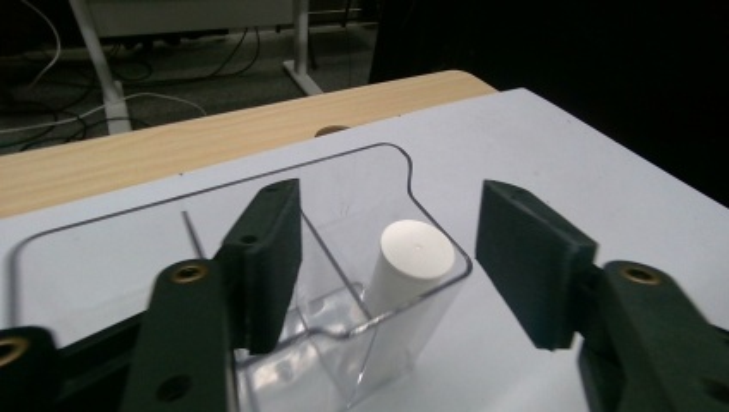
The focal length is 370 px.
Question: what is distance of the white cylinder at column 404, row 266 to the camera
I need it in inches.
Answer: ~5.2 in.

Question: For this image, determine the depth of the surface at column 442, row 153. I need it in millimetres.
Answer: ~330 mm.

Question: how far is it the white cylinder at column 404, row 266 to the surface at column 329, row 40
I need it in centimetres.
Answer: ~213.9 cm.

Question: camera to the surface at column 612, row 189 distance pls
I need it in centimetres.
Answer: ~32.7 cm.

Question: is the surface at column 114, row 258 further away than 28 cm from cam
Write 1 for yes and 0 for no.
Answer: 0

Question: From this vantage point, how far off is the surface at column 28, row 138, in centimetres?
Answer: ~119.8 cm.

